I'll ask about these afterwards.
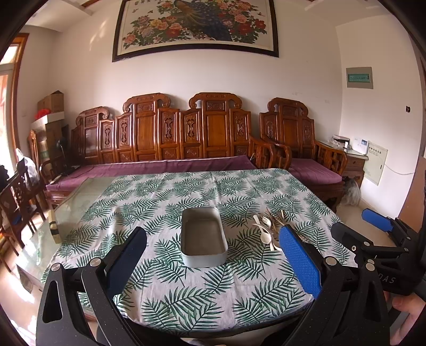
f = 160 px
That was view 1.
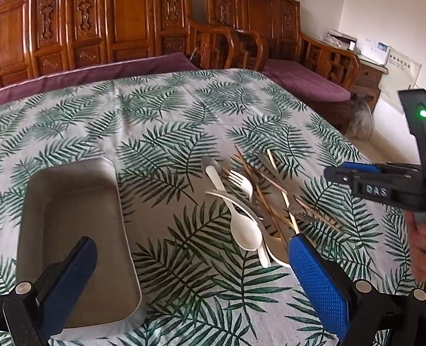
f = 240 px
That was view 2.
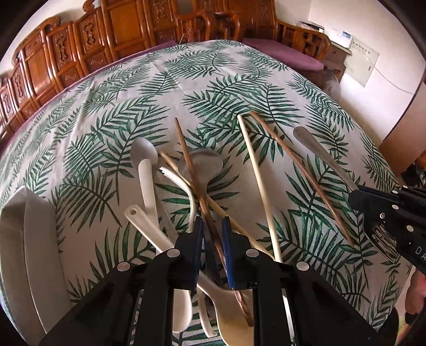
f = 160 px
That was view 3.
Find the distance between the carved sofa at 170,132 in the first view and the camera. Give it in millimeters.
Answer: 1522
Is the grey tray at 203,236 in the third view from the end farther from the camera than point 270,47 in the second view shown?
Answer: No
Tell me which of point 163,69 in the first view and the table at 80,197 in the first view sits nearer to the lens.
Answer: table at 80,197 in the first view
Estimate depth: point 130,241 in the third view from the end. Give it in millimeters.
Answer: 91
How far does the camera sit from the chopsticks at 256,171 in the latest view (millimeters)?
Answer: 160
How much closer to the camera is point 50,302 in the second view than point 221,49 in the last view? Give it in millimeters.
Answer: 306
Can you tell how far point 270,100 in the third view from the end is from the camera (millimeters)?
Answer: 1530
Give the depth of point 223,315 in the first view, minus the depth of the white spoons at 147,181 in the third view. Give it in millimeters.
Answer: 120
